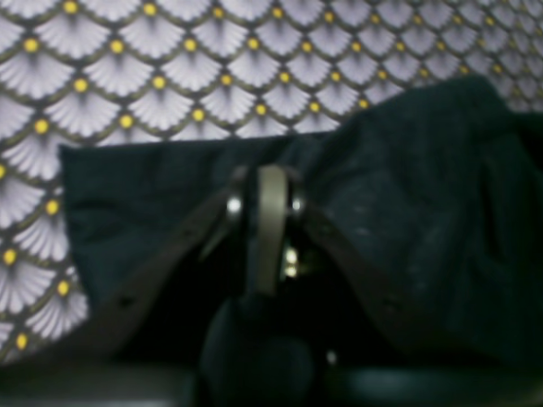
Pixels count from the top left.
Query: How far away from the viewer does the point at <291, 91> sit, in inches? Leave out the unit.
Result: 7.6
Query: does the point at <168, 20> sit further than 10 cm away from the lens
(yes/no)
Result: yes
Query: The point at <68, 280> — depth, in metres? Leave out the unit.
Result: 0.145
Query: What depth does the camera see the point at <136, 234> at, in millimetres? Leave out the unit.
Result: 148
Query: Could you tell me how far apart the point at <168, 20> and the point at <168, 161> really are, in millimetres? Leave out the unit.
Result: 82
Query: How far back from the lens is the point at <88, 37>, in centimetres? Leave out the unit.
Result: 15.4
